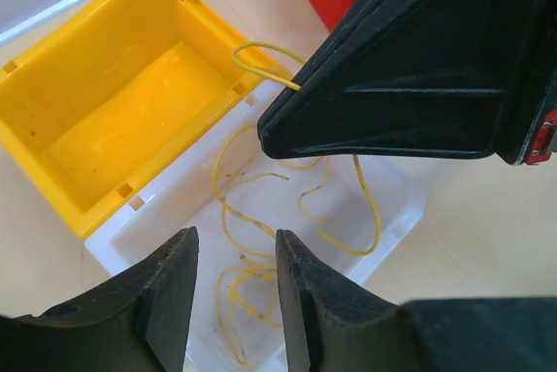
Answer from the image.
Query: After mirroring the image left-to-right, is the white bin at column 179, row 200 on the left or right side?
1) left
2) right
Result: 2
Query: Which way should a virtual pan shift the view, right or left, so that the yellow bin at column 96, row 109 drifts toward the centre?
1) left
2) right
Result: 1
